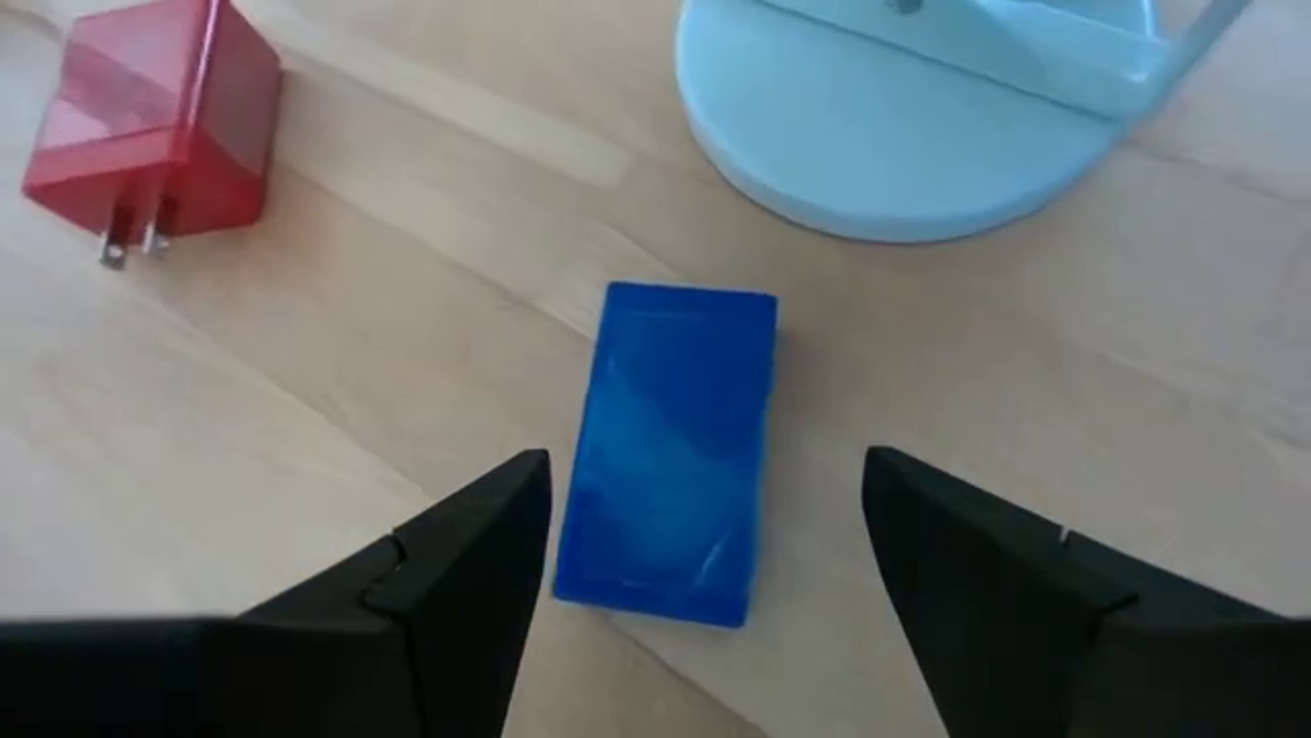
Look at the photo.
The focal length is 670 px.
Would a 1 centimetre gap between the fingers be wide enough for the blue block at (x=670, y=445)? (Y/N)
N.
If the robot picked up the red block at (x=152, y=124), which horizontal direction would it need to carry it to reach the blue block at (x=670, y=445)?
Right.
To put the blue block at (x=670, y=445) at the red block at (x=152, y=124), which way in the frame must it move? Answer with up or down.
Up.
